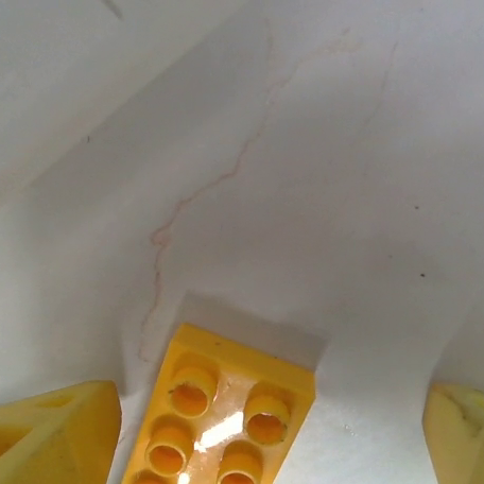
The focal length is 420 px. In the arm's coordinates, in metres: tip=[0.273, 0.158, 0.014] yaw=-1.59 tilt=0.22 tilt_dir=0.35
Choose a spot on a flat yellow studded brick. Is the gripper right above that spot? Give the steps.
Flat yellow studded brick: at (218, 425)
Going straight down, the gripper lands at: (274, 403)
Gap right in the picture ~ -0.011 m
Gap up in the picture ~ -0.001 m
Picture right, in the arm's axes = (cos(yaw), sin(yaw)) = (cos(-1.59), sin(-1.59)) = (-0.019, -1.000)
Picture up, in the arm's axes = (-sin(yaw), cos(yaw)) = (1.000, -0.019)
Move = gap right * picture right + gap up * picture up = -0.011 * (-0.019, -1.000) + (-0.001) * (1.000, -0.019) = (-0.001, 0.011) m
Goal = tip + move = (0.273, 0.158) + (-0.001, 0.011) = (0.272, 0.169) m
Length of the move = sqrt((-0.001)**2 + 0.011**2) = 0.011 m
Lined up (within 0.02 m)? 0.011 < 0.02, so yes
